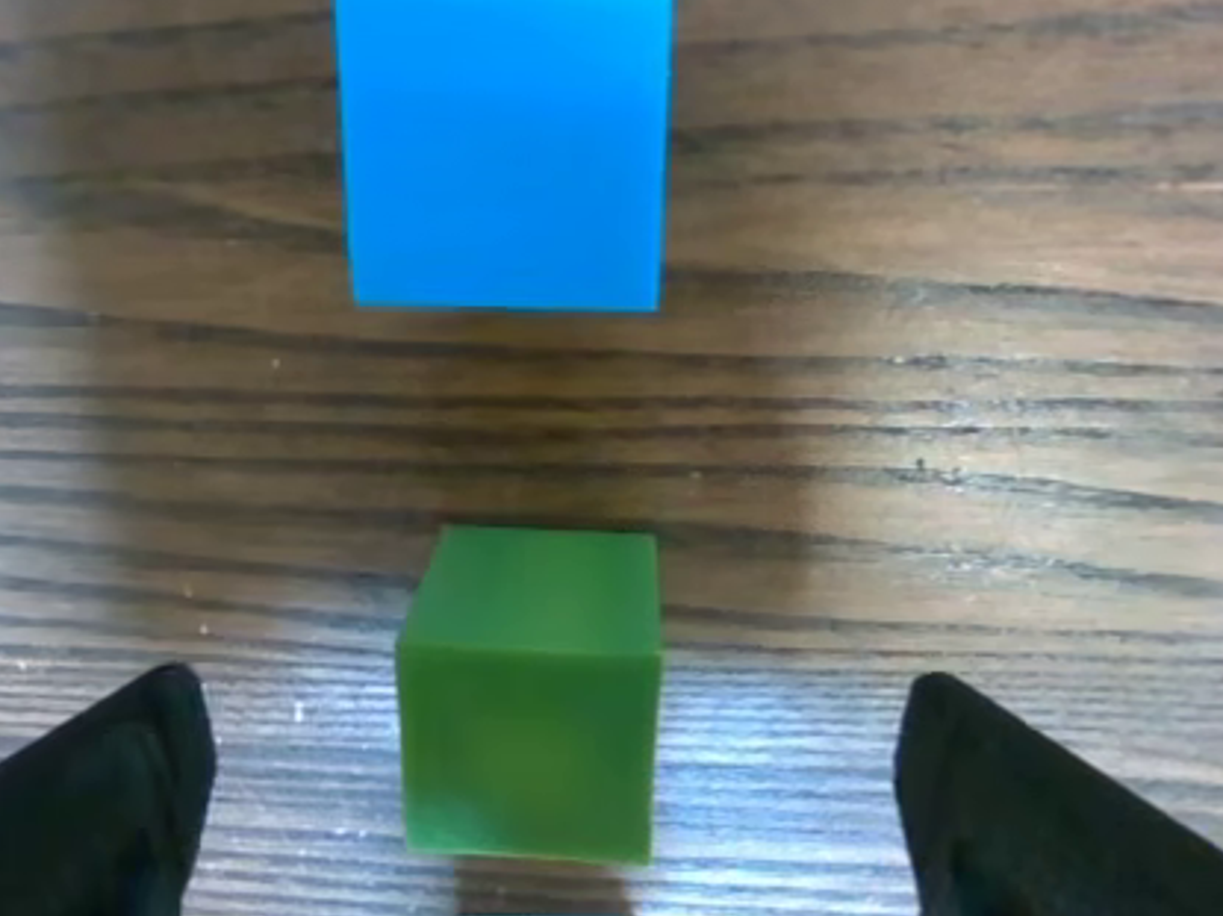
Prompt: Any idea how wide the green cube at pixel [528, 655] is? Round it.
Response: 1 inch.

Prompt: How far into the scene is the blue cube at pixel [505, 139], counting from the camera? Round it.
Response: 3 inches.

Prompt: How far does the camera sit from the green cube at pixel [528, 655]? Round it.
Response: 4 inches.

